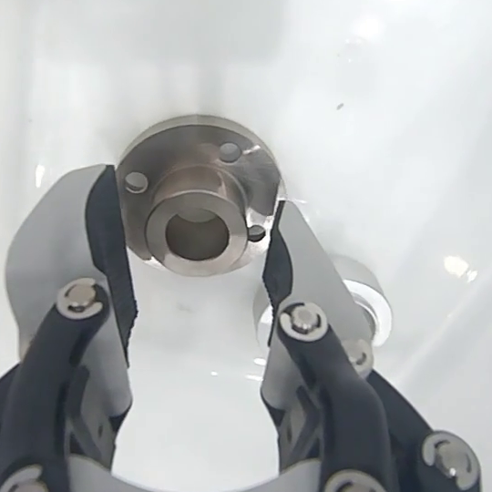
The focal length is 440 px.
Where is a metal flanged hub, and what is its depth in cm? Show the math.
Position in the image: (194, 201)
Edge pixels: (163, 266), (225, 119)
Size in pixels = √((225 - 163)² + (266 - 119)²) = 160 px
Actual size ≈ 4.8 cm
Depth = focal length · actual size / size in pixels = 440 · 4.8 / 160 = 13.2 cm
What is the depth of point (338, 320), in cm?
9.5
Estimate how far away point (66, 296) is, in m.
0.088
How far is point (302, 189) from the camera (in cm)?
14.4
